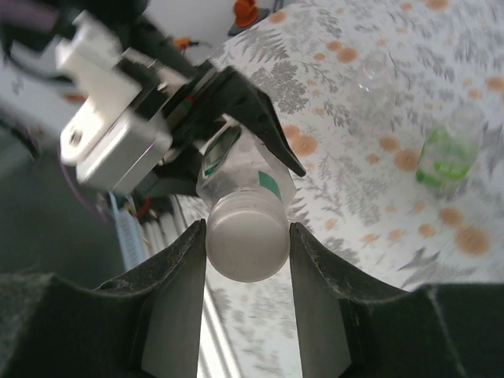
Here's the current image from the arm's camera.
How much space is there between your fingertips and the green-tinted bottle near (450,149)? Give it in cm. Round it. Answer: approximately 32 cm
Report the depth value at the white cap near (247,240). Give it in cm. Round it. Answer: approximately 13 cm
